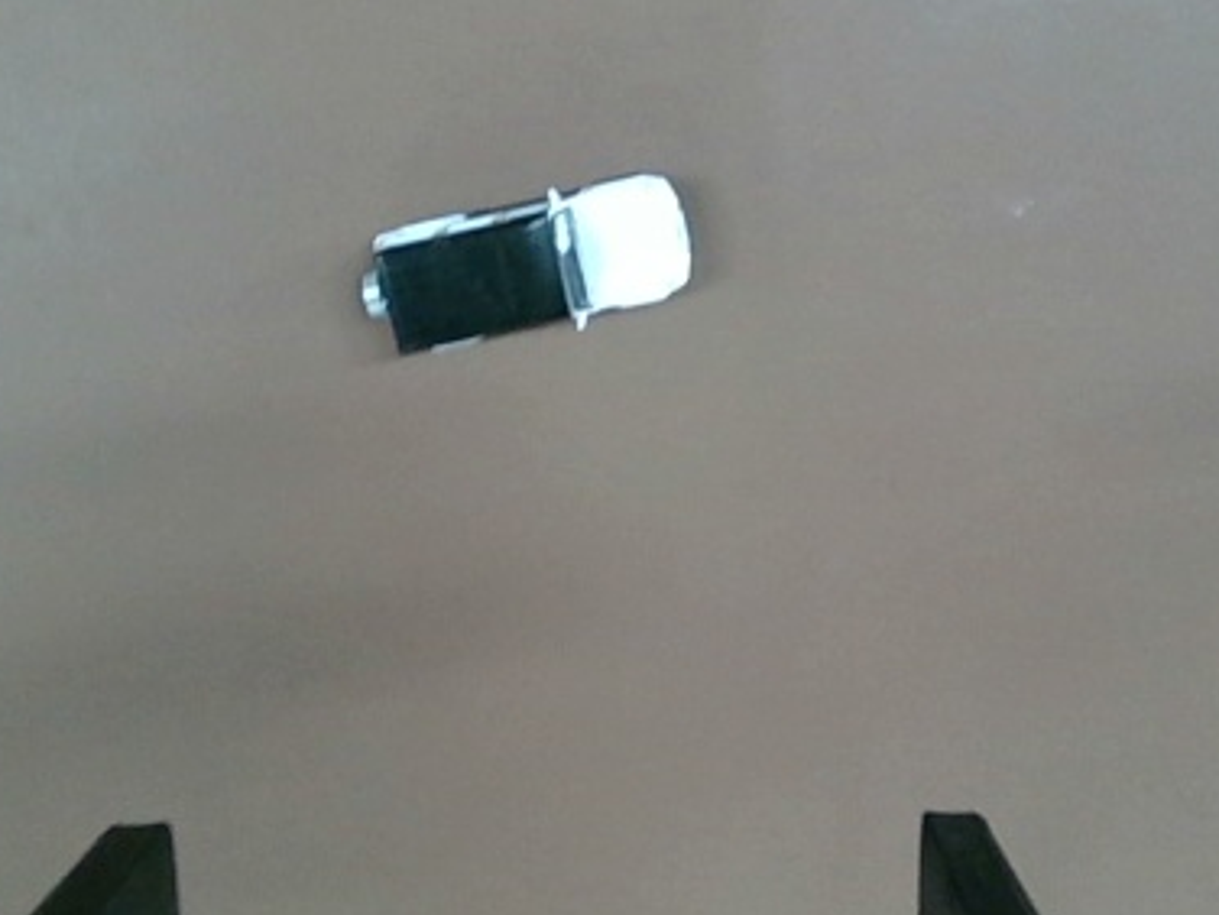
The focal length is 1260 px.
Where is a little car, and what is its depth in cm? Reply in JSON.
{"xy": [594, 251], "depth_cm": 52.1}
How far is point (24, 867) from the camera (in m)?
0.59
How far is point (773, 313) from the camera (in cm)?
54.5
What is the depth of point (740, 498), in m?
0.56
